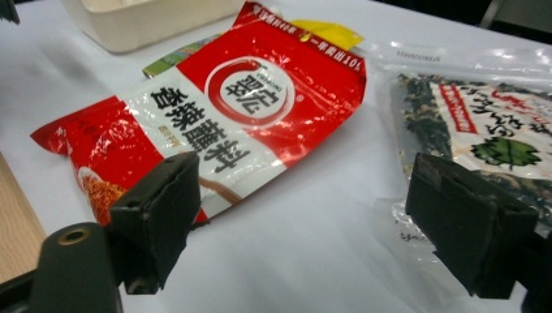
seaweed bag in frame: yes
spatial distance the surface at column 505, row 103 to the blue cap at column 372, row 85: can't see any blue cap
